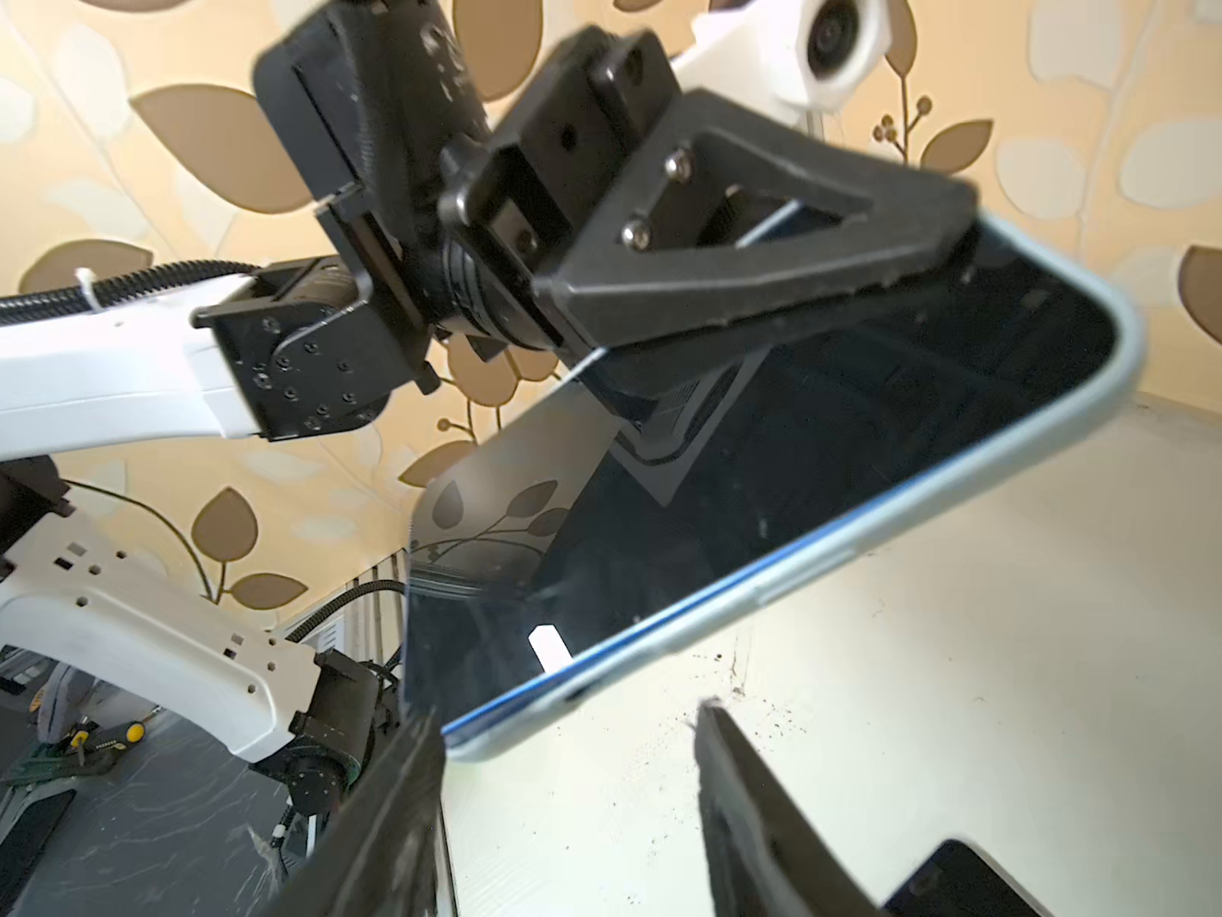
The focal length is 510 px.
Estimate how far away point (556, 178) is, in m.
0.13
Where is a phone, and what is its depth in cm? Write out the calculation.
Pixel: (729, 456)
Edge pixels: (405, 629), (1076, 266)
Size in the image = sqrt((1076 - 405)^2 + (629 - 266)^2) = 763 px
True size: about 14.9 cm
Depth = focal length * true size / size in the image = 510 * 14.9 / 763 = 10.0 cm
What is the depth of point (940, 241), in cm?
9.1
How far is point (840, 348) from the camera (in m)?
0.10
